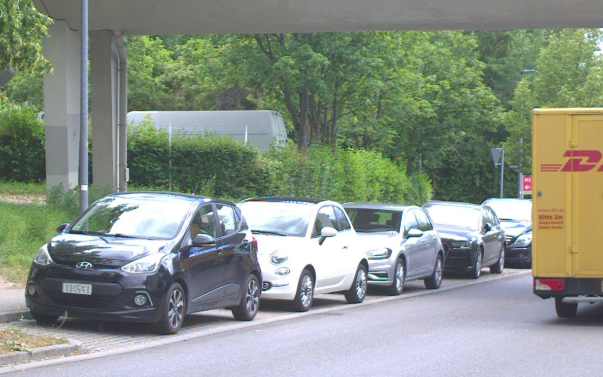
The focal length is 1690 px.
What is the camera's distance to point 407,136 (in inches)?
2211

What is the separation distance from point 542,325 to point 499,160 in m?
54.1

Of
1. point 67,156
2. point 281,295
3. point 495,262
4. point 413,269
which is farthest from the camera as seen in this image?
point 67,156

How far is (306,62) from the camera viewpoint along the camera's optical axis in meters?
41.0

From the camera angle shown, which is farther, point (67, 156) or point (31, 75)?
point (67, 156)

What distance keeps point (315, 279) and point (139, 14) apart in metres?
10.8

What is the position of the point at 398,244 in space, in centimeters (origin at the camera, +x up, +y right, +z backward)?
(-87, 153, -2684)

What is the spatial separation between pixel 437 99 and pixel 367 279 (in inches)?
1398

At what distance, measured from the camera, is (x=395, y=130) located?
56.9 meters

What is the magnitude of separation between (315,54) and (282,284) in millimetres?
20223

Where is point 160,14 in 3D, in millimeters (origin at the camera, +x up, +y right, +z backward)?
(3211, -2617, -31337)

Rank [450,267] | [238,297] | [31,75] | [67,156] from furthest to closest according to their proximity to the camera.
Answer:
[67,156]
[450,267]
[238,297]
[31,75]

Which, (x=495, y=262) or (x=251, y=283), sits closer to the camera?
(x=251, y=283)

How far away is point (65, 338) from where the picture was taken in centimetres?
1603

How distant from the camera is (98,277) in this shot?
17902mm

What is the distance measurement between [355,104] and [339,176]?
484 cm

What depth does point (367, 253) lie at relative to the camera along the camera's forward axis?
23980mm

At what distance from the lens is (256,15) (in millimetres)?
31132

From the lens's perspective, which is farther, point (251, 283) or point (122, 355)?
point (251, 283)

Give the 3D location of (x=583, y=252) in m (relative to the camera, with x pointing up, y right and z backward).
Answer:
(-0.78, 3.43, -20.71)

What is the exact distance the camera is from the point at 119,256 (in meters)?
18.0

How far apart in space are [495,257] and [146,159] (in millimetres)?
7573

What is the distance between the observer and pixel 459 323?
2101cm
